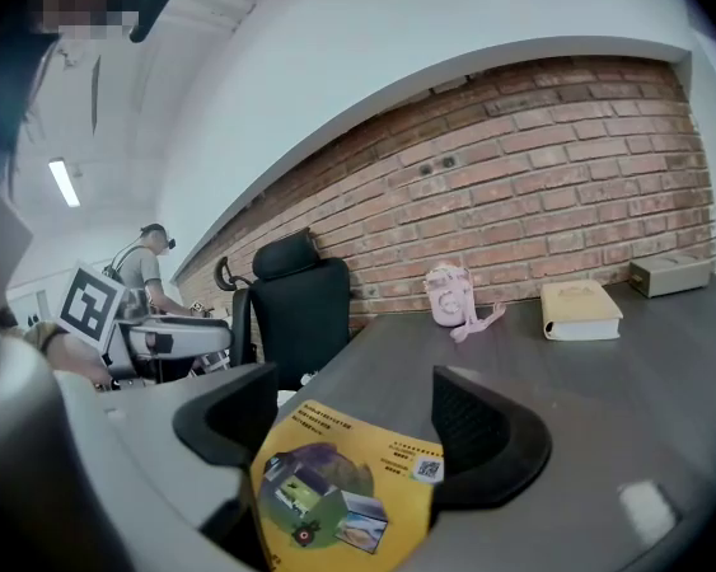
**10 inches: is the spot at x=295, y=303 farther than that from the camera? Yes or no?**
Yes.

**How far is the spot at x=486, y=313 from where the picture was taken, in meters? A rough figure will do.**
Roughly 0.49 meters.

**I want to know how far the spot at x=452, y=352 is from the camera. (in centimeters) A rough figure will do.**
Roughly 39 centimeters.

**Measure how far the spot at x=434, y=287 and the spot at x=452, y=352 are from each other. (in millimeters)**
Roughly 163 millimeters.

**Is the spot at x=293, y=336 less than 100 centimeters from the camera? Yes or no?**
Yes.

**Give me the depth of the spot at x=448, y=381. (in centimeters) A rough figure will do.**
Roughly 7 centimeters.

